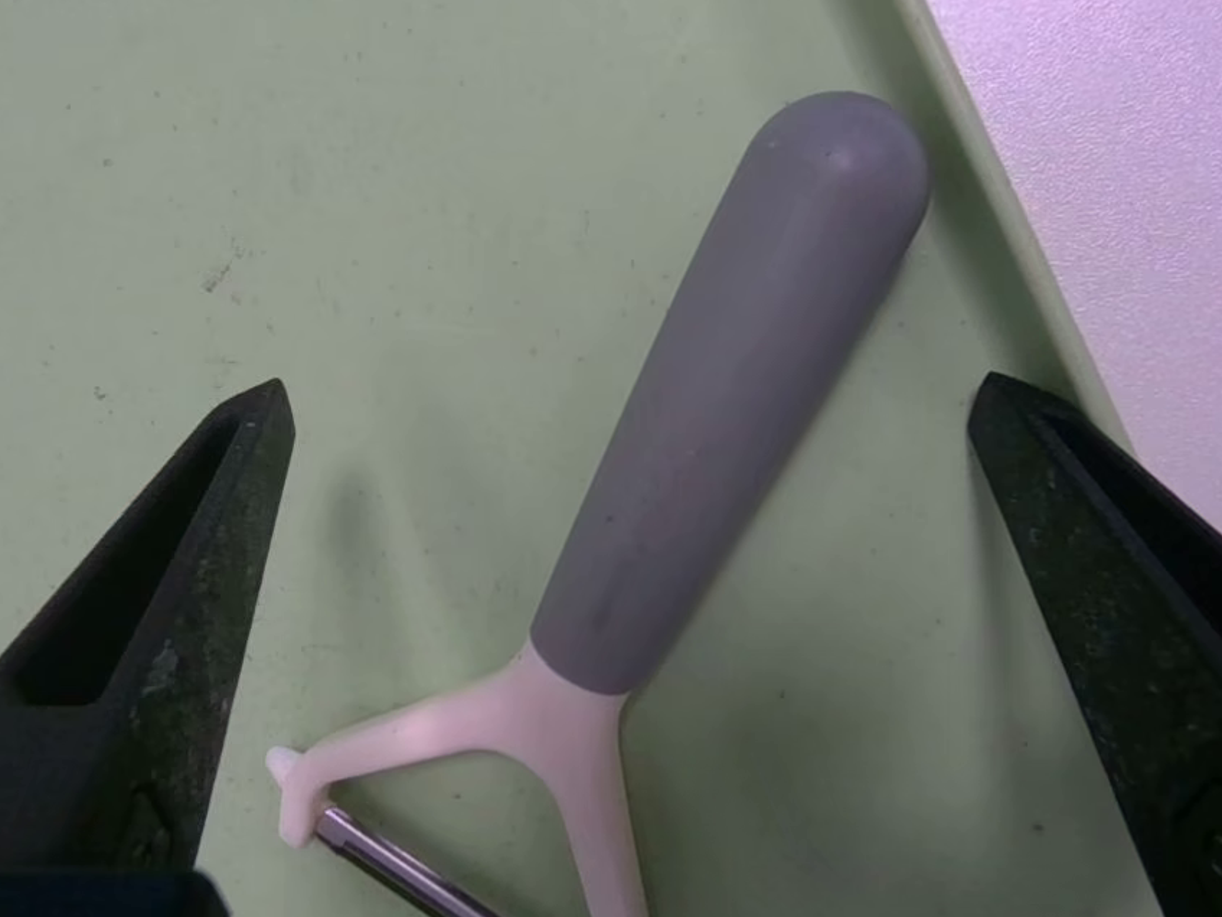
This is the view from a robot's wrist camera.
Can you measure the peeler handle at (x=819, y=215) to the pale green tray at (x=82, y=175)?
1. 3.1 cm 2. 6.2 cm 3. 1.6 cm 4. 12.4 cm

4

Ignore everything else; how wide is the peeler handle?
1. 2.3 cm 2. 1.1 cm 3. 4.8 cm

1

The peeler handle — real length?
1. 8.9 cm 2. 3.6 cm 3. 5.7 cm 4. 2.3 cm

1

Which would the camera see as farther away: the peeler handle or the pale green tray?
1. the pale green tray 2. the peeler handle

1

